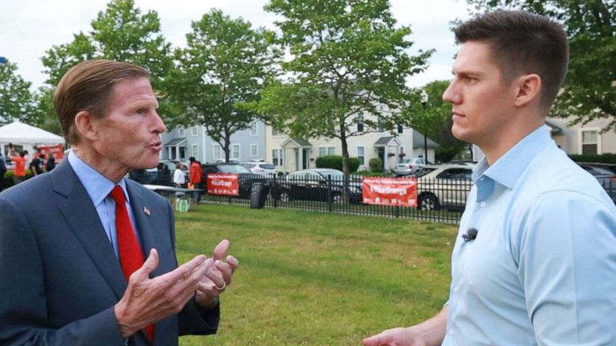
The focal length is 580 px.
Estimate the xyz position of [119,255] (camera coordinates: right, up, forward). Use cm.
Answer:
(-70, -31, 214)

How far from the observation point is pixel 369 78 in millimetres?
22947

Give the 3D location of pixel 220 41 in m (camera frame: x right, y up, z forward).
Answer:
(-5.96, 8.95, 39.08)

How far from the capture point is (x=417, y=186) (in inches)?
689

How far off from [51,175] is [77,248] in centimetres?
35

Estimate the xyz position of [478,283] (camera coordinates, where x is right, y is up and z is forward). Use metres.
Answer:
(0.47, -0.30, 1.60)

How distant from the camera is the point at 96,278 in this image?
1.96 metres

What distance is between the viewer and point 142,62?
119ft

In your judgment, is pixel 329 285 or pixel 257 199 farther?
pixel 257 199

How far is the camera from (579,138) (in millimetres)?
38614

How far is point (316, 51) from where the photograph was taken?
2229 cm

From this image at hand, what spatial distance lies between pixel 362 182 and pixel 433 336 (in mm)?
16132

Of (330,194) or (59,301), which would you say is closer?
(59,301)

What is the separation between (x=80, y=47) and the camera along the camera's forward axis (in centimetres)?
3655

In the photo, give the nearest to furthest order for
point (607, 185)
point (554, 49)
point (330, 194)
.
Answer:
point (554, 49), point (607, 185), point (330, 194)

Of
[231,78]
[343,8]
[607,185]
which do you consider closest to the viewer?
[607,185]

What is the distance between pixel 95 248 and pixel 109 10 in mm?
39013

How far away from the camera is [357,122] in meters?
23.9

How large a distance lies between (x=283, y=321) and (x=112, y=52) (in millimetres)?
33235

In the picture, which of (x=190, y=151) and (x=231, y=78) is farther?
(x=190, y=151)

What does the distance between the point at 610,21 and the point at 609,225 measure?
23.7 meters

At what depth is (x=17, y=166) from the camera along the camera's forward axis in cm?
2054

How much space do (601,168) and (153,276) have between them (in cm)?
2210
